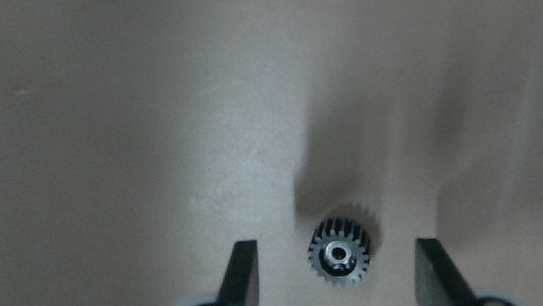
How far ahead along the tool axis is the bearing gear from the TCP?
=> The bearing gear: 0.8 centimetres.
To get the tool pointing straight at the bearing gear, which way do I go and by how much?
=> Roughly 0.2 centimetres to the right and 0.4 centimetres up.
